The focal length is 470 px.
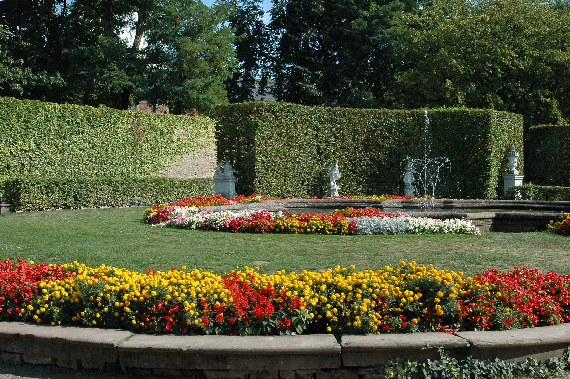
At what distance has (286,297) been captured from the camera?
12.0 ft

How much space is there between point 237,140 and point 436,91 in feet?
41.2

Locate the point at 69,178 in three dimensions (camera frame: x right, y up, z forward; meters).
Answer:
(-7.07, 0.35, 15.36)

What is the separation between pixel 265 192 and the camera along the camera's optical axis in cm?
1644

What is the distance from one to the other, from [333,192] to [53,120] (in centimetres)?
1052

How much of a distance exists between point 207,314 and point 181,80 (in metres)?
23.3

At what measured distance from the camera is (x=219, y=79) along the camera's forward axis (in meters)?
25.9

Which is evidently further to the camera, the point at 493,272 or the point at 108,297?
the point at 493,272

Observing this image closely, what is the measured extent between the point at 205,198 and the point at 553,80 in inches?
741

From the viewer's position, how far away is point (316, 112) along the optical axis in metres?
17.4

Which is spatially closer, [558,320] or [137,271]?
[558,320]

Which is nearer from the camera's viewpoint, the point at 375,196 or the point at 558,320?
the point at 558,320

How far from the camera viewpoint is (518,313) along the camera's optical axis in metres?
3.67

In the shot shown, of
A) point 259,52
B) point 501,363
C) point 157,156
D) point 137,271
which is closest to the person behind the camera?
point 501,363

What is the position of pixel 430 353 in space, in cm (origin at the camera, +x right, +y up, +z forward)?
(101, -114, 324)

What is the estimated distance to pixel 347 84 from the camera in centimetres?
2816

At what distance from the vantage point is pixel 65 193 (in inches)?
597

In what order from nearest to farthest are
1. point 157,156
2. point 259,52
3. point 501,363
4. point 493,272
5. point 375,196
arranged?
1. point 501,363
2. point 493,272
3. point 375,196
4. point 157,156
5. point 259,52

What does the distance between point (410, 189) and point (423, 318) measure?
48.1ft

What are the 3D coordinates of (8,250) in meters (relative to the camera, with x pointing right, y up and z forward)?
(-4.12, -0.91, 6.98)

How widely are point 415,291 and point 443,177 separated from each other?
15472 mm

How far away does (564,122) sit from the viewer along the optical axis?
73.4 ft

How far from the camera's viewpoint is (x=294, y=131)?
670 inches
